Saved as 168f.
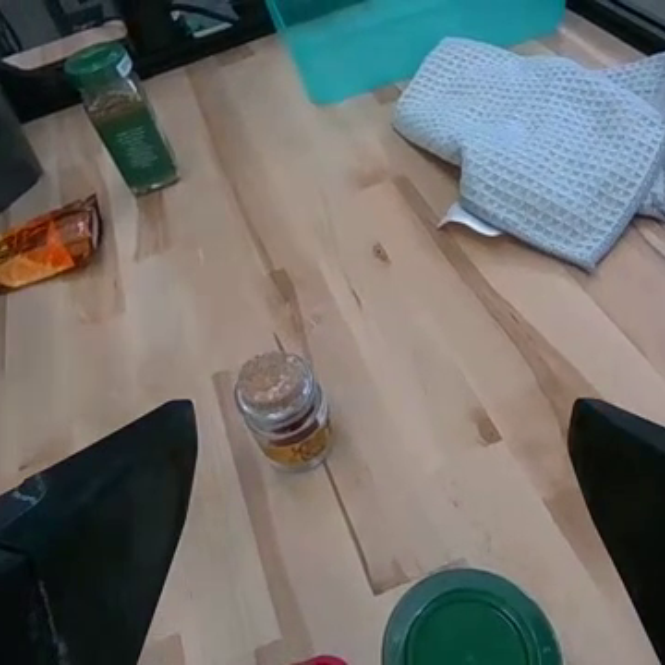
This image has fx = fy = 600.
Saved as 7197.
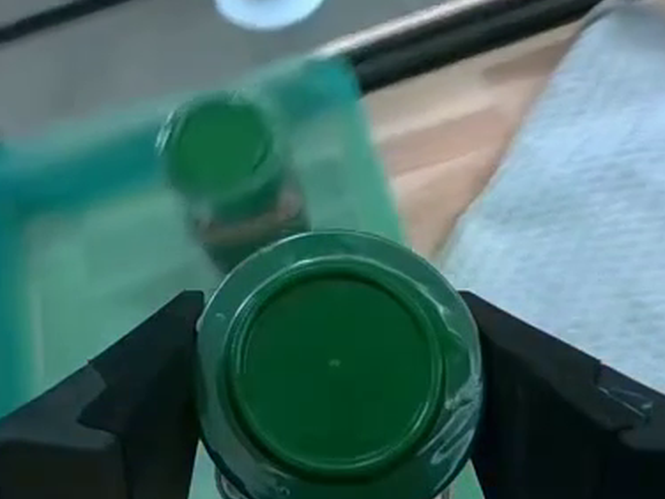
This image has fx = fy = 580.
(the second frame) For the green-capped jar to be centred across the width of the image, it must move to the right.
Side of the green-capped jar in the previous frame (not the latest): left.
